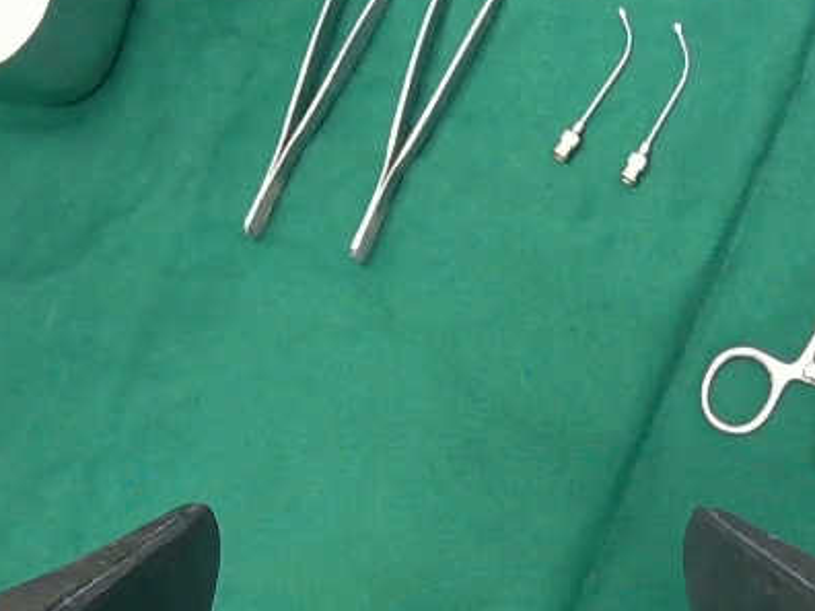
sideways alignment to the cloth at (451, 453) (cm) ... right by 0.3
range to the thin silver instrument at (805, 371) from gripper tips (cm) ... 13.6
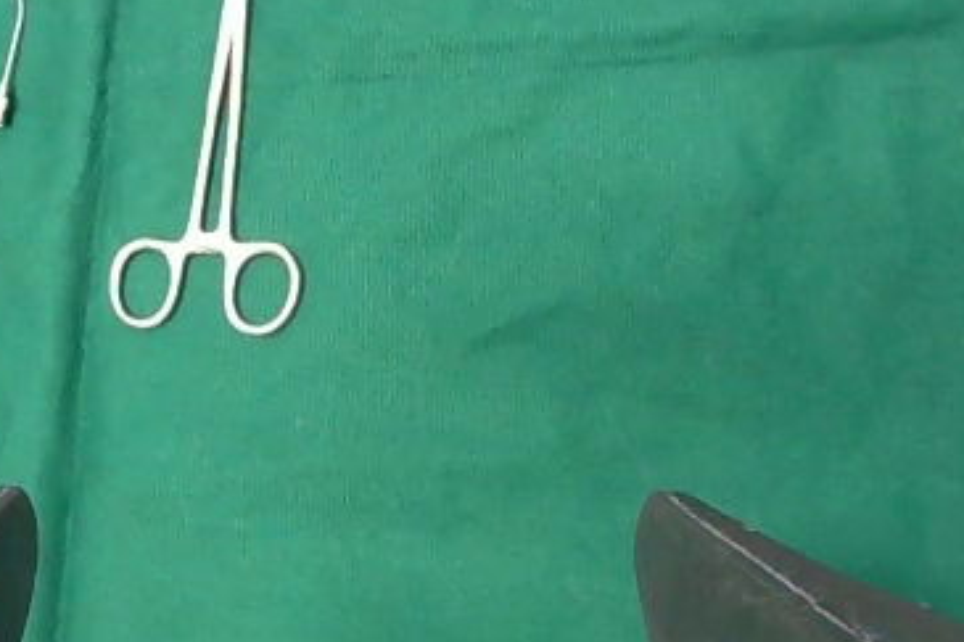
sideways alignment to the thin silver instrument at (196, 239) (cm) ... left by 3.6
range to the cloth at (719, 91) from gripper tips (cm) ... 17.0
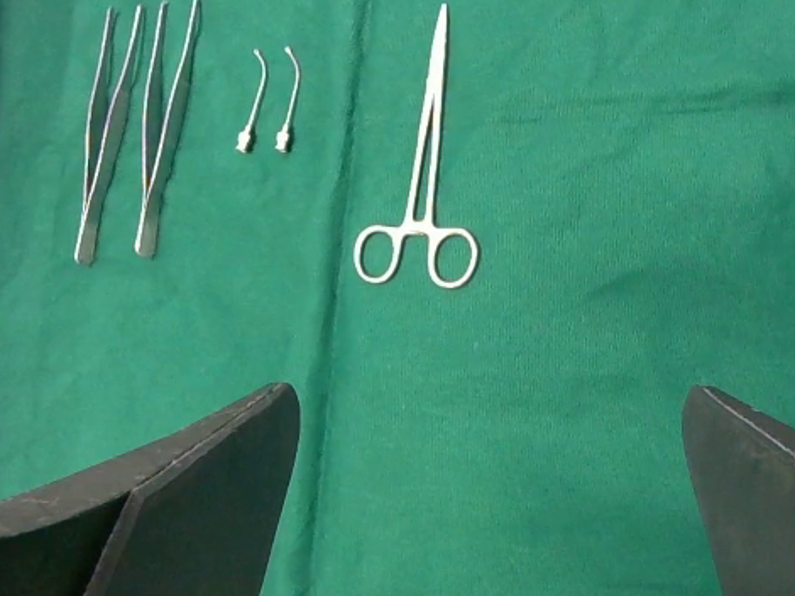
sideways alignment to the thin silver instrument at (413, 224) (cm) ... left by 3.0
range to the cloth at (740, 122) from gripper tips (cm) ... 16.8
